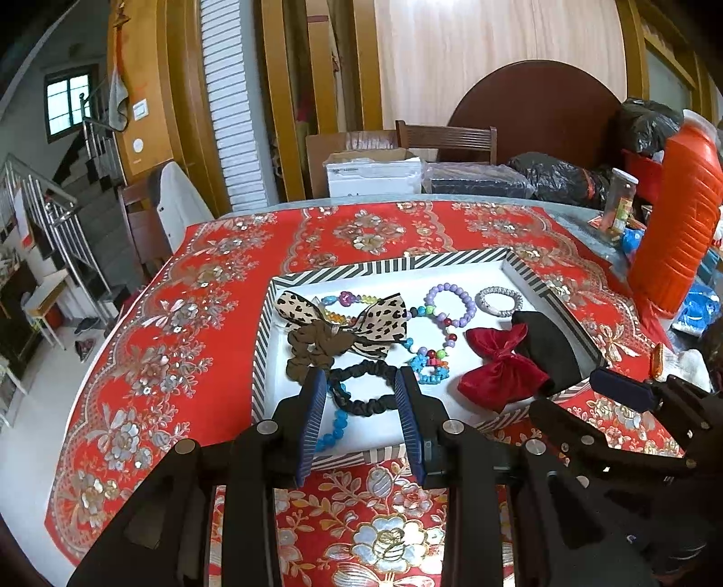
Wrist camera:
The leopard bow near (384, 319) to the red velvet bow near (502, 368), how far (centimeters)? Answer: Around 12.4 centimeters, point to point.
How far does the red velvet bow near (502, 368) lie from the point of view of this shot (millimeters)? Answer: Maybe 229 millimeters.
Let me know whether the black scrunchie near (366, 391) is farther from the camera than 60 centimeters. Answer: No.
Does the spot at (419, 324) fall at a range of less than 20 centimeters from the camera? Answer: No.
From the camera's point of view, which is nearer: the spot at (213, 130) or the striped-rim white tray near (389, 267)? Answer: The closer one is the striped-rim white tray near (389, 267).
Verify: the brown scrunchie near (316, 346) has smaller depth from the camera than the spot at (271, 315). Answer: Yes.
